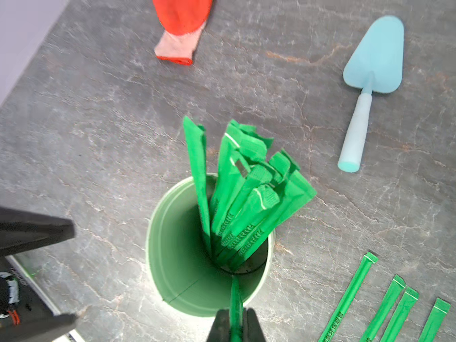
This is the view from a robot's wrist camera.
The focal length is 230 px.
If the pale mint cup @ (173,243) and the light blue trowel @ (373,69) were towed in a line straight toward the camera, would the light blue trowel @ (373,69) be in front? No
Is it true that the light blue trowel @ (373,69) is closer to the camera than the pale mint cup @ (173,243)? No
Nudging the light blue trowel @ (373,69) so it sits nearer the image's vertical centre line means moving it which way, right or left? Left
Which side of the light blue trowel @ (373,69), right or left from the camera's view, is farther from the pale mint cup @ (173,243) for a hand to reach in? Right
